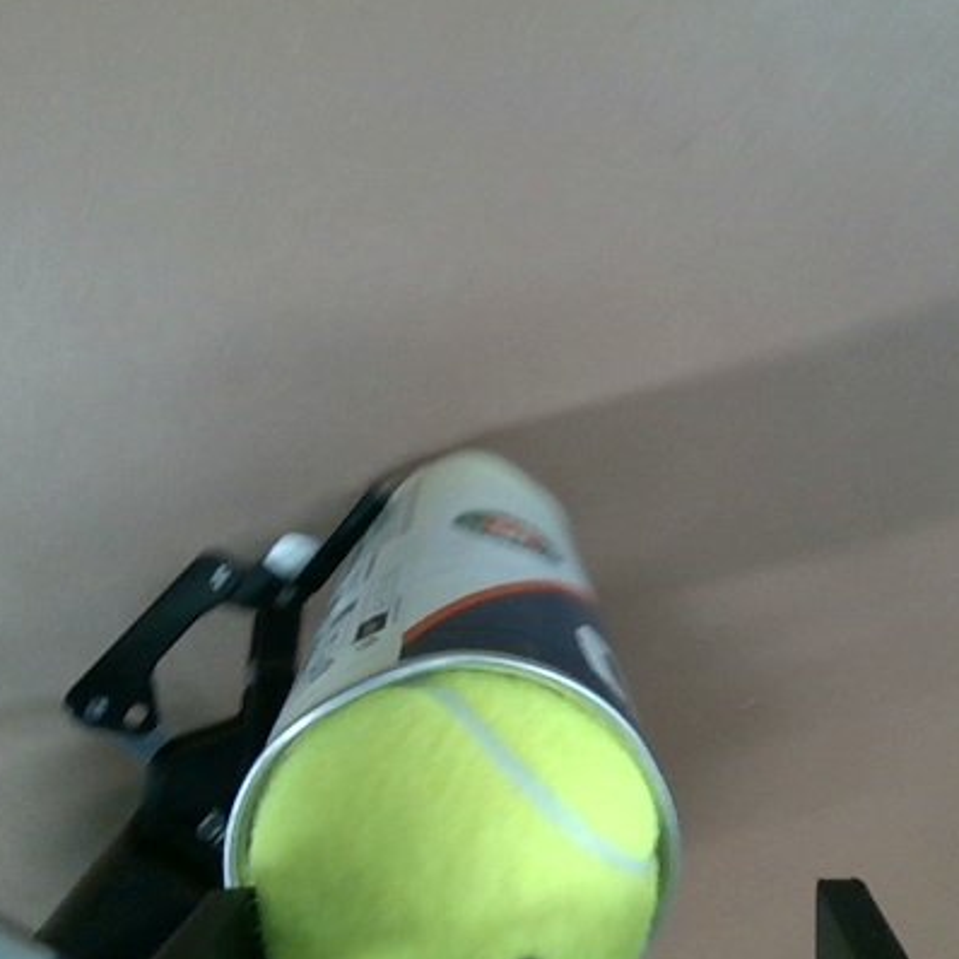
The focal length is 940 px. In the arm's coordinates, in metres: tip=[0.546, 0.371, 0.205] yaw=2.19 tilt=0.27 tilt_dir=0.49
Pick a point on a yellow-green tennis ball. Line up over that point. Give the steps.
Yellow-green tennis ball: pixel (451, 861)
Where the gripper would land: (544, 897)
Error right in the picture: about -0.012 m
Error up in the picture: about 0.022 m
Picture right, in the arm's axes = (cos(yaw), sin(yaw)) = (cos(2.19), sin(2.19)) = (-0.580, 0.814)
Picture up, in the arm's axes = (-sin(yaw), cos(yaw)) = (-0.814, -0.580)
Move = error right * picture right + error up * picture up = -0.012 * (-0.580, 0.814) + 0.022 * (-0.814, -0.580) = (-0.011, -0.023) m
Goal = tip + move = (0.546, 0.371) + (-0.011, -0.023) = (0.535, 0.348) m
Length of the move = sqrt((-0.011)^2 + (-0.023)^2) = 0.025 m
Lined up before moving (within 0.02 m)? 0.025 >= 0.02, so no
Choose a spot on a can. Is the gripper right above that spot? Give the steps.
Can: pixel (468, 577)
Where the gripper would land: (544, 897)
Error right in the picture: about -0.019 m
Error up in the picture: about 0.041 m
Picture right, in the arm's axes = (cos(yaw), sin(yaw)) = (cos(2.19), sin(2.19)) = (-0.580, 0.814)
Picture up, in the arm's axes = (-sin(yaw), cos(yaw)) = (-0.814, -0.580)
Move = error right * picture right + error up * picture up = -0.019 * (-0.580, 0.814) + 0.041 * (-0.814, -0.580) = (-0.022, -0.039) m
Goal = tip + move = (0.546, 0.371) + (-0.022, -0.039) = (0.524, 0.332) m
Length of the move = sqrt((-0.022)^2 + (-0.039)^2) = 0.045 m
Lined up (within 0.02 m)? 0.045 >= 0.02, so no
